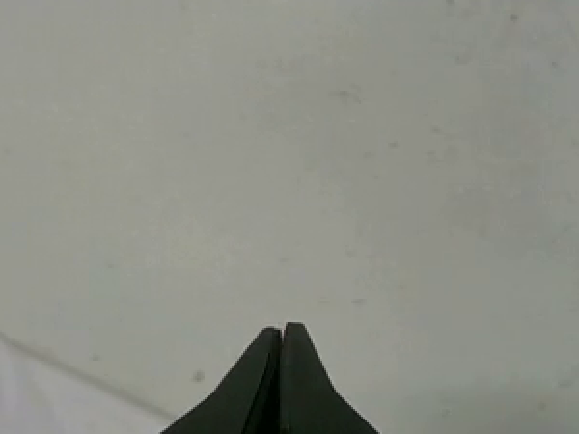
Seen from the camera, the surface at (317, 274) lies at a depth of 32 cm.
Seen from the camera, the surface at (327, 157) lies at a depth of 32 cm.
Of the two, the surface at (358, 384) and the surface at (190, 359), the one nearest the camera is the surface at (358, 384).
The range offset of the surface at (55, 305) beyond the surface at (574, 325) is 16 cm.
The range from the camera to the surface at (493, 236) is 28 cm.
